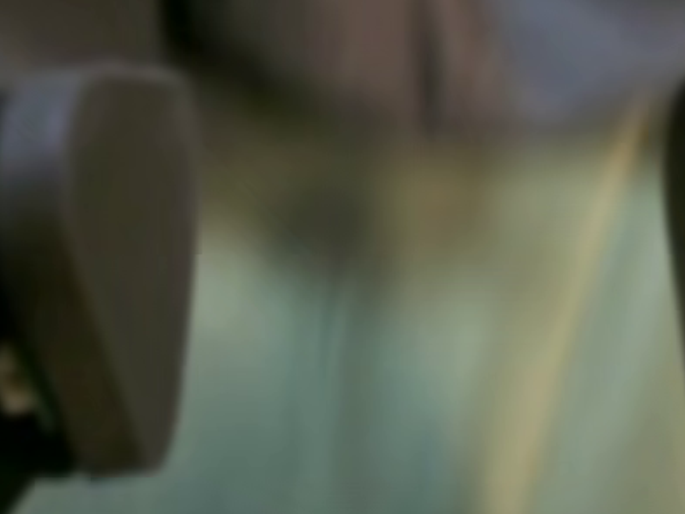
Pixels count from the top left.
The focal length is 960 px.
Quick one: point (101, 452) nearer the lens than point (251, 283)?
Yep.
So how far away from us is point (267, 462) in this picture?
Approx. 0.205 m.
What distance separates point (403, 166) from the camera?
Approx. 0.214 m.
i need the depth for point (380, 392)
Approx. 0.203 m.
